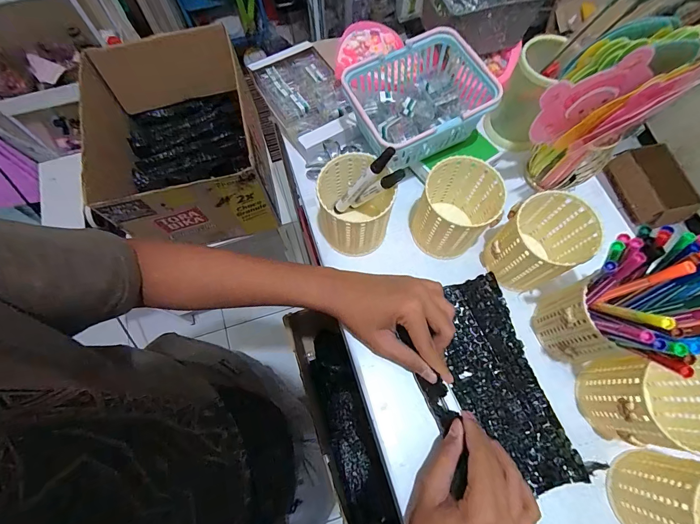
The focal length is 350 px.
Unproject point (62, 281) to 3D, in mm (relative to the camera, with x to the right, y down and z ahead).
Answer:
(-262, 17, 323)

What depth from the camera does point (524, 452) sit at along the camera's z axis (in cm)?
37.0

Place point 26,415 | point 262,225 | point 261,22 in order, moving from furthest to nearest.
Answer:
1. point 261,22
2. point 262,225
3. point 26,415

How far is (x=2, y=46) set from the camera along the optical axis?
2.780 feet

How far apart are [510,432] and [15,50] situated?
4.261 ft

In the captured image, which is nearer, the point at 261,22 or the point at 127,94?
the point at 127,94

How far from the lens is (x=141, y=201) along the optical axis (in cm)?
64.1

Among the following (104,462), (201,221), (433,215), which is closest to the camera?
(104,462)

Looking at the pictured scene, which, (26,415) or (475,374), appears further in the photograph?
(475,374)

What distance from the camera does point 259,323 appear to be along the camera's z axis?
1.496 m

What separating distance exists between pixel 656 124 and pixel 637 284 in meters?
1.949

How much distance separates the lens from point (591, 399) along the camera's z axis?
0.369 m

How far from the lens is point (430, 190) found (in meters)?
0.446

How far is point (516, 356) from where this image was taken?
15.76 inches

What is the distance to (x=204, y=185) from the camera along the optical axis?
2.150 ft

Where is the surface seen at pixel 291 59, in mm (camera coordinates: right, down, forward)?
(-88, -307, 535)

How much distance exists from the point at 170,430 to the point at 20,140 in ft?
3.477

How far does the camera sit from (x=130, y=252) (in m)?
0.389

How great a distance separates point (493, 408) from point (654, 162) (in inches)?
70.10

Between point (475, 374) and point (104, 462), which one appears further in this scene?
point (475, 374)

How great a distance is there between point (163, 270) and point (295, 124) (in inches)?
10.74

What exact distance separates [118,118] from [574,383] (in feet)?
3.470

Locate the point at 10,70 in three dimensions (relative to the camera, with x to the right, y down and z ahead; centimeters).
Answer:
(-83.5, -47.0, 86.7)
